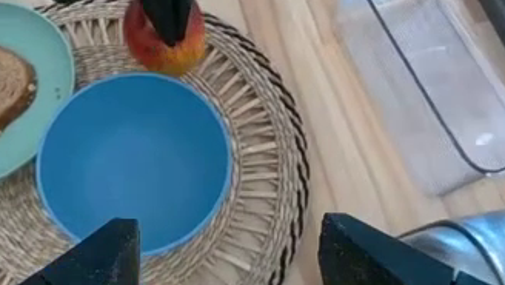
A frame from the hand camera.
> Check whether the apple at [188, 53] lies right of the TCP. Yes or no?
no
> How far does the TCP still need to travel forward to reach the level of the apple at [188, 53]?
13.3 in
